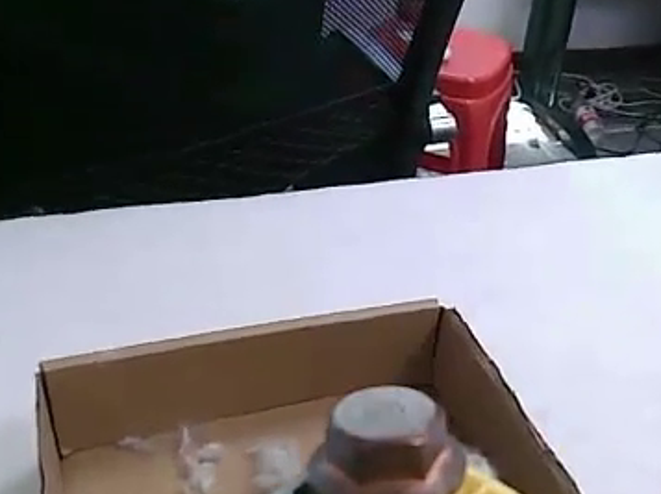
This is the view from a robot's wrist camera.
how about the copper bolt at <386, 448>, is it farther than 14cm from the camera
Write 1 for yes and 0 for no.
0

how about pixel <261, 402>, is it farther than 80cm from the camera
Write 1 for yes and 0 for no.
0

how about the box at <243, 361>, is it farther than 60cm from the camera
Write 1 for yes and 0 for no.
0

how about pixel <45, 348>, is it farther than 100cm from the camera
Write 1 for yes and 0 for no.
0

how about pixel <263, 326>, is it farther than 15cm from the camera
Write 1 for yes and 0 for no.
1

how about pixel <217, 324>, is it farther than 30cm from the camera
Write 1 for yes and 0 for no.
1

